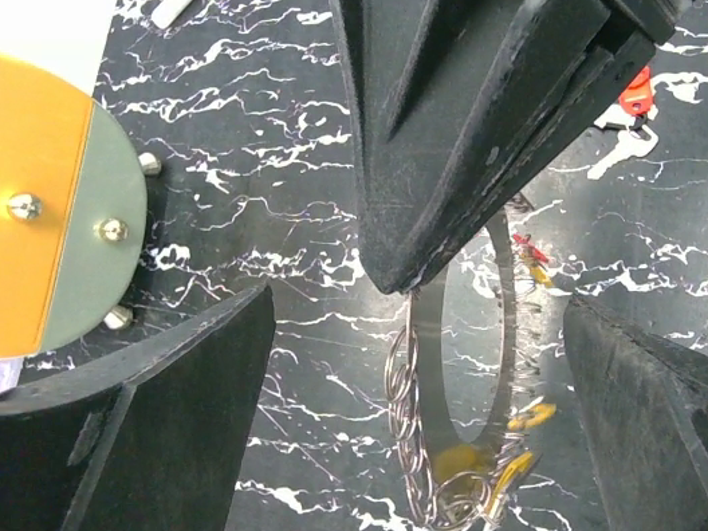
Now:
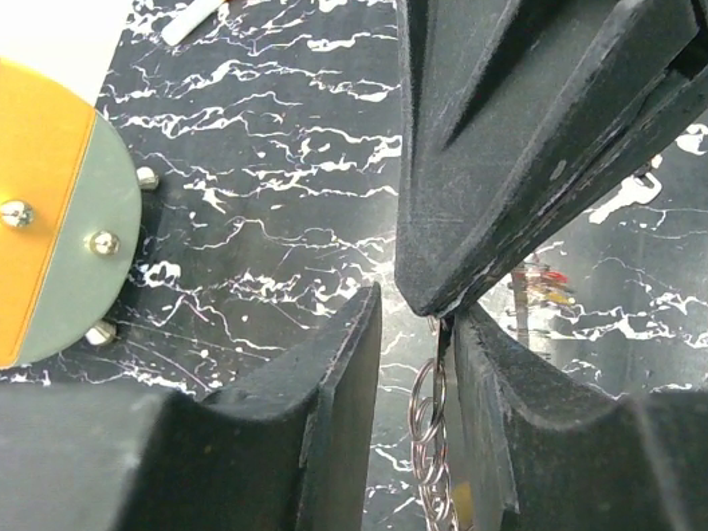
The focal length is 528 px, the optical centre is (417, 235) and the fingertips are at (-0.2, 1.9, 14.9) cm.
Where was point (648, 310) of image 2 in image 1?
[649, 262]
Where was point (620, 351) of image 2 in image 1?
[622, 304]
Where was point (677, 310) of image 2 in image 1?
[678, 260]
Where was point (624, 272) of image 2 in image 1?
[623, 226]
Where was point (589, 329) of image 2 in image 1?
[591, 284]
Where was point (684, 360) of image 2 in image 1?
[686, 308]
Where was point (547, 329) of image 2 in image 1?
[546, 287]
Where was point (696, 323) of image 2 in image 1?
[697, 272]
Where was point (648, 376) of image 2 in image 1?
[651, 326]
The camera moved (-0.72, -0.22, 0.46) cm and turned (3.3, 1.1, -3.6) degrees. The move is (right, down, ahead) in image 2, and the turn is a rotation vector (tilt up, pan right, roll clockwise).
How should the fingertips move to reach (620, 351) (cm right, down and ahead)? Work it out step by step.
In image 1: (622, 304)
Lens distortion: small
Corrected for the turn = (622, 304) rotated by (-3.3, -1.1, 3.6) degrees = (607, 347)
Parallax in x = 607 - 620 = -13 px
Pixels from centre = 607 - 417 = 190 px
Depth = (focal length × move right - pixels from centre × move ahead) / parallax = (528 × (-0.72) - 190 × 0.46) / (-13) = (-380.16 - 87.4) / (-13) = -467.56 / (-13) = 36.0 cm
Right of the camera = (x - centre x) × depth / focal length = (620 - 417) × 36.0 / 528 = 13.8 cm
Down from the camera = (y - centre y) × depth / focal length = (351 - 235) × 36.0 / 528 = 7.9 cm
From the fingertips = (right, down, depth) - fingertips = (13.8, 7.9, 36.0) - (-0.2, 1.9, 14.9) = (14.0, 6.0, 21.1) cm
Is that point where the fingertips would close? no
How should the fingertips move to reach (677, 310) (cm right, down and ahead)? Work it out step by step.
In image 1: (678, 260)
Lens distortion: small, but the shift is too small to rely on once the turn is undone
Depth by eye ≈ 34.6 cm
Right of the camera ≈ 17.2 cm
Down from the camera ≈ 5.0 cm
From the fingertips = (right, down, depth) - fingertips = (17.2, 5.0, 34.6) - (-0.2, 1.9, 14.9) = (17.4, 3.1, 19.7) cm
Is that point where the fingertips would close? no
